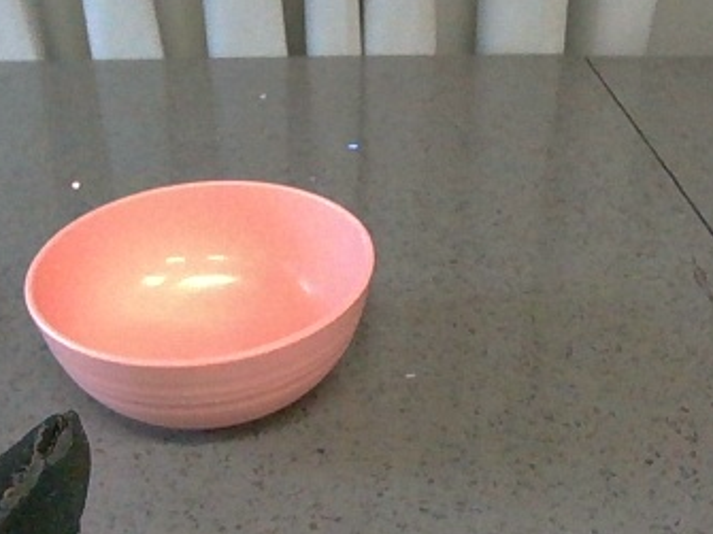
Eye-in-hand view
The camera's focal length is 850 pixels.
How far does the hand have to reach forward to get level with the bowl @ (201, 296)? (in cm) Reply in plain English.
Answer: Depth-wise, along the approach, the bowl @ (201, 296) lies in front of the fingers by 24.9 cm.
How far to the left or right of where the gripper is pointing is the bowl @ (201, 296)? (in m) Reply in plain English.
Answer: Measured left/right from the fingertips, the bowl @ (201, 296) sits 0.071 m to the left.
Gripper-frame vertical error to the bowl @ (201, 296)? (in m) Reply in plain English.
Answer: In the gripper's frame, the vertical correction needed to align with the bowl @ (201, 296) is 0.148 m down.
